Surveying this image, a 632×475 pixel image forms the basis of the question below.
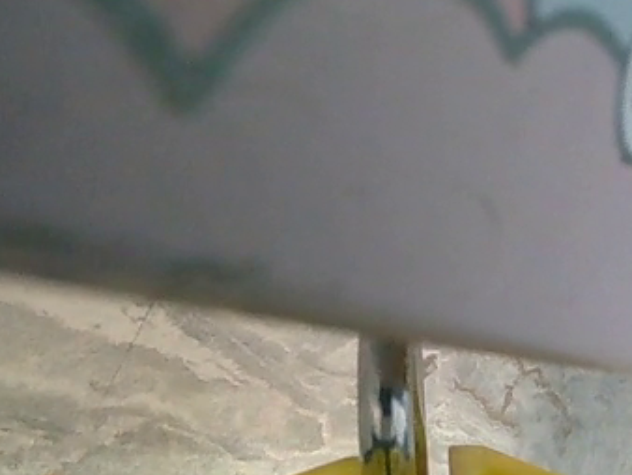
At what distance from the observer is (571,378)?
23.3 cm

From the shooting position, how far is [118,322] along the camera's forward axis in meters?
0.109

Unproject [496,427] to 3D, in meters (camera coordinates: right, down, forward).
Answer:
(0.052, 0.055, 0.210)

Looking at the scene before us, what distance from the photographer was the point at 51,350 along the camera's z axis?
0.338 ft

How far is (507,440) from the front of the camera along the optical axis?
21.7 cm

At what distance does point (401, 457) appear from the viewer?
74mm

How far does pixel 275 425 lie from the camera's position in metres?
0.141

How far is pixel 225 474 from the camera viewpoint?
135mm

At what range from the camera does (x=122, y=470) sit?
118 millimetres

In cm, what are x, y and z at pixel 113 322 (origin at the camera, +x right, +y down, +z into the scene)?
(-2.9, 1.2, 10.8)

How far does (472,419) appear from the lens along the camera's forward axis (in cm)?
19.8
